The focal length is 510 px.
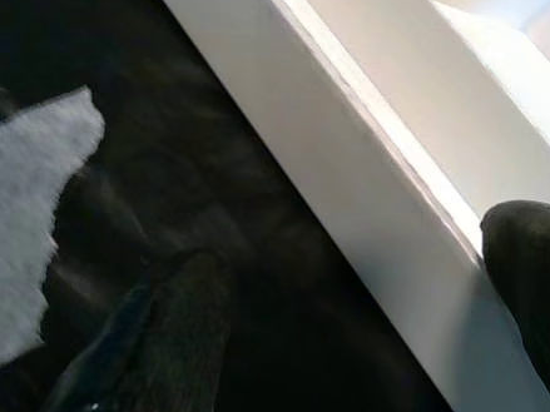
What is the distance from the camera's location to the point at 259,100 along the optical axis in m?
0.129

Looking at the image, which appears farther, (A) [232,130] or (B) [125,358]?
(A) [232,130]

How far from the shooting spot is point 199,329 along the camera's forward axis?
0.080m

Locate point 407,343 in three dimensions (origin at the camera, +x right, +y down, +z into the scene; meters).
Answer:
(0.031, 0.032, 0.119)

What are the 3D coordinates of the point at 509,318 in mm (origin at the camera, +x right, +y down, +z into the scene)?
(44, 21, 92)

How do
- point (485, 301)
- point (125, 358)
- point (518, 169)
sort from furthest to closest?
point (518, 169) → point (485, 301) → point (125, 358)

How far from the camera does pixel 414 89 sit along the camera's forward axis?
152 millimetres

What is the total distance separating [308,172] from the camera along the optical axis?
0.124 metres

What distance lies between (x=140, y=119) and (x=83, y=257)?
4.1cm

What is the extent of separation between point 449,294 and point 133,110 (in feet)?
0.294

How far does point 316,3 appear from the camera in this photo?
0.556 feet

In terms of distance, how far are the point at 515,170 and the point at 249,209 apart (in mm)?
74

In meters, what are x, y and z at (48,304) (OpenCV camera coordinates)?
(-0.044, 0.019, 0.102)

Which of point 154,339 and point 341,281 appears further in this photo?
point 341,281

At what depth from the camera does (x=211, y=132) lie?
139 mm

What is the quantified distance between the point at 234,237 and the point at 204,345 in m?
0.046

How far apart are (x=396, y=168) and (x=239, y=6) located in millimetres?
56

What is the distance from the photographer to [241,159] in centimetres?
13.9

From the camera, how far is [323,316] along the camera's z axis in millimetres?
122

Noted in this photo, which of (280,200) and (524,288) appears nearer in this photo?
(524,288)

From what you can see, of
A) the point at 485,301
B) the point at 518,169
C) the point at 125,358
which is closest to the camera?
the point at 125,358

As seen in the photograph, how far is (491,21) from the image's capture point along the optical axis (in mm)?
212

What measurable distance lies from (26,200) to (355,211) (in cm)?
7.1
